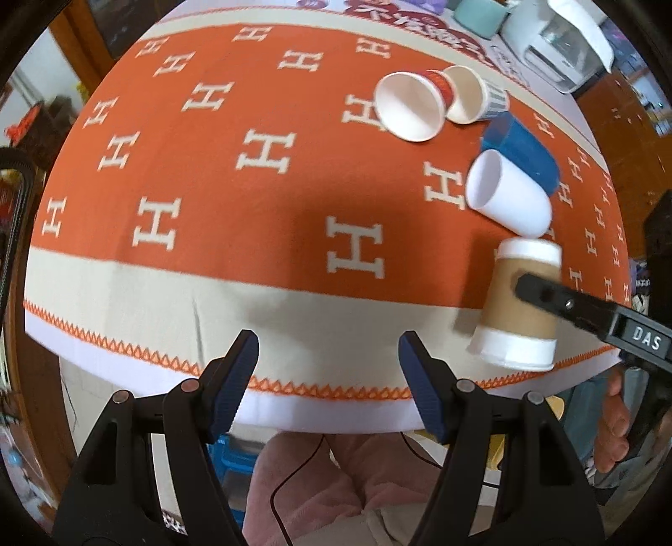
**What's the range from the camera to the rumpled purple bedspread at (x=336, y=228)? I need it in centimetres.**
rumpled purple bedspread not visible

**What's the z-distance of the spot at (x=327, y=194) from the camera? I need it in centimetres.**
21.4 centimeters

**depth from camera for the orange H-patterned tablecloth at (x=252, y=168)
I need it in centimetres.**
20.8 centimeters

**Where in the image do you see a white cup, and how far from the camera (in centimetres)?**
(x=508, y=193), 18.6 centimeters

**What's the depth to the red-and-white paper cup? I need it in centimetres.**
20.3 centimeters

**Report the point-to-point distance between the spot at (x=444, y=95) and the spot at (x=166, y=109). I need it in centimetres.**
29.0 centimeters

